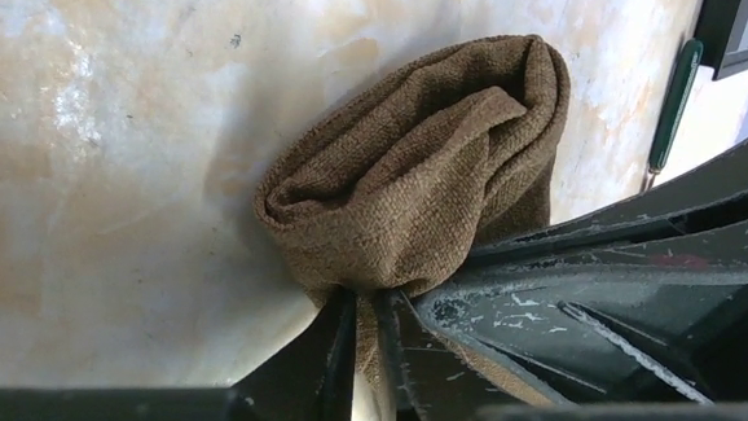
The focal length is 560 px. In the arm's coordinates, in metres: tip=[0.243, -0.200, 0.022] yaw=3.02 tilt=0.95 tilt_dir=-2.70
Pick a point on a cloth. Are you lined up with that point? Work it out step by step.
Cloth: at (412, 179)
Spot straight below the gripper: (338, 284)
Error right in the image ≈ -0.005 m, after correcting for the viewing angle (in raw pixels, the point is right of the landing spot)
Error up in the image ≈ 0.038 m
Image right, in the arm's axes = (cos(yaw), sin(yaw)) = (cos(3.02), sin(3.02)) = (-0.993, 0.121)
Image up, in the arm's axes = (-sin(yaw), cos(yaw)) = (-0.121, -0.993)
Move = error right × image right + error up × image up = -0.005 × (-0.993, 0.121) + 0.038 × (-0.121, -0.993) = (0.000, -0.038) m
New position = tip + move = (0.243, -0.200) + (0.000, -0.038) = (0.243, -0.238) m
Length of the move = √(0.000² + (-0.038)²) = 0.038 m
Lined up (within 0.02 m)? 0.038 ≥ 0.02, so no
